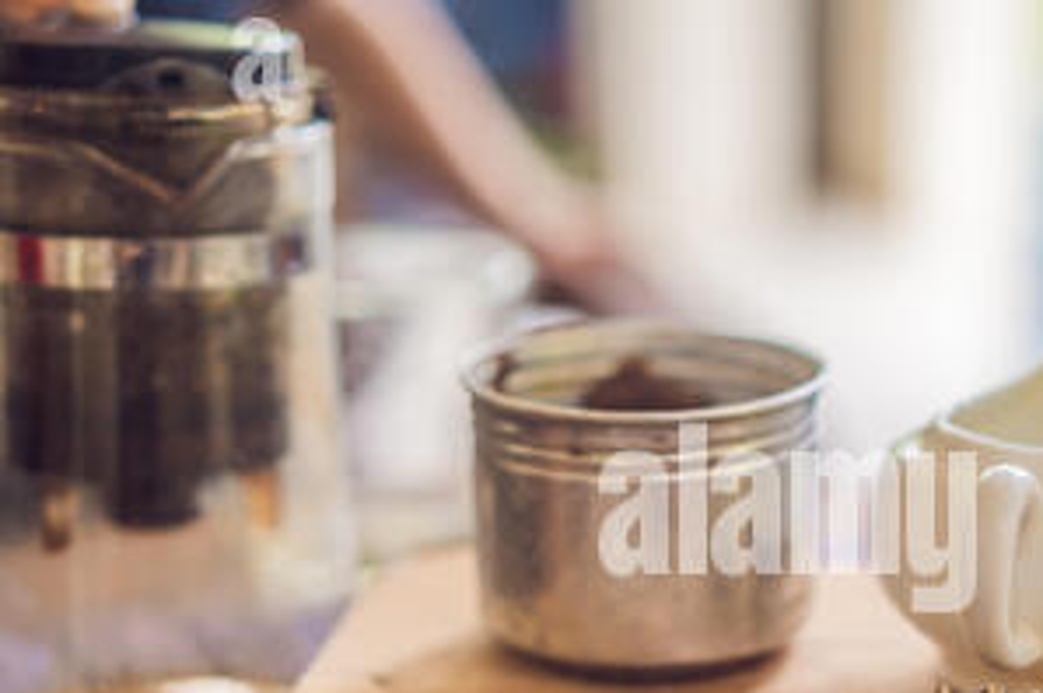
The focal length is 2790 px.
Question: Say the depth of the metal canister.
Answer: It's roughly 66.3cm from the lens.

Question: distance from camera to point <502, 523>?
Answer: 68.2cm.

Question: Compute the depth of point <418, 631> in camera coordinates.
Answer: Around 73.0cm.

Question: How far back from the lens is the metal cup rim?
Answer: Looks like 65.7cm.

Question: I want to know how far point <859, 659> is from the camera.
Answer: Roughly 71.5cm from the viewpoint.

Question: What's the camera depth reading for the teapot handle at pixel <1002, 568>?
Answer: 63.1cm or so.

Question: Along the viewing direction, how far away is point <180, 320>?
Answer: Approximately 69.3cm.

Question: Can you measure the teapot handle at pixel <1002, 568> to point <859, 659>?
Answer: About 9.2cm, straight-line.

